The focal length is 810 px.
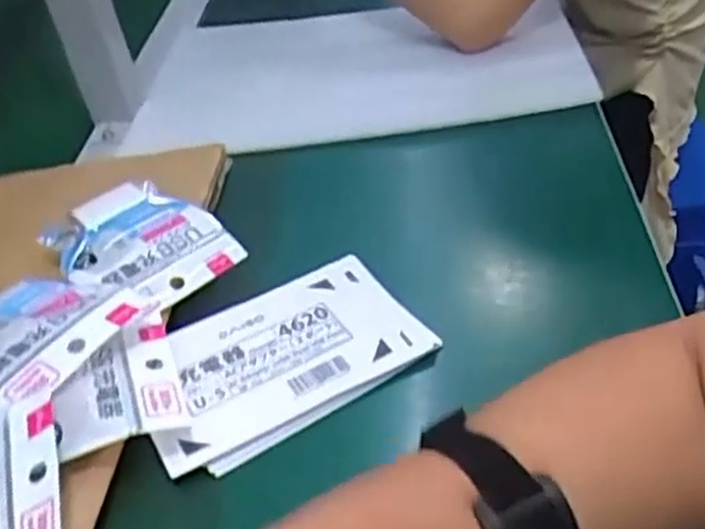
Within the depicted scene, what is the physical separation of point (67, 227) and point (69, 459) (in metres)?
0.211

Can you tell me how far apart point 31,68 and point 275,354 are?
636mm

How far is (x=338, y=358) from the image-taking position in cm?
46.9

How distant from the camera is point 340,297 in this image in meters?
0.513

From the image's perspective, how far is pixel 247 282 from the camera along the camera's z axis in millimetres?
540

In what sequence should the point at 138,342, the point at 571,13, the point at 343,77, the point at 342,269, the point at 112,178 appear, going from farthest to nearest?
1. the point at 571,13
2. the point at 343,77
3. the point at 112,178
4. the point at 342,269
5. the point at 138,342

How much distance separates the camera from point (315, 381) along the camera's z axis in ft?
1.514

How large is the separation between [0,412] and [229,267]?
0.166m

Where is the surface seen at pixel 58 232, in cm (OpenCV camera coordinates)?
(-20.0, -2.2, 56.3)

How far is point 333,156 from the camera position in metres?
0.661

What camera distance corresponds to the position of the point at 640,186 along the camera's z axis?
0.927 m

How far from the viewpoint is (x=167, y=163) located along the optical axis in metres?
0.676

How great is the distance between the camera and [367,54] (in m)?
0.751

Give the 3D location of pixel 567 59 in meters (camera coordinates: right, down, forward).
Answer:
(0.184, -0.175, 0.680)

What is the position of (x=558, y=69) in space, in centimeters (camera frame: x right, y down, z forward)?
(17.5, -16.5, 67.8)

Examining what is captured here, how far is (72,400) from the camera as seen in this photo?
1.404 ft

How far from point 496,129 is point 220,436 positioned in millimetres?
332

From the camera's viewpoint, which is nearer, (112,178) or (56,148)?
(112,178)

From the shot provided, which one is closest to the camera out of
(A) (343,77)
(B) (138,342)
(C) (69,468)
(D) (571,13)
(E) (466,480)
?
(E) (466,480)

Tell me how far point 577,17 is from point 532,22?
0.544ft

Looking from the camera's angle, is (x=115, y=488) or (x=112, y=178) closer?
(x=115, y=488)

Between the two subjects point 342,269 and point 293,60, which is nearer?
point 342,269

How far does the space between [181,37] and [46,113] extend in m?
0.289
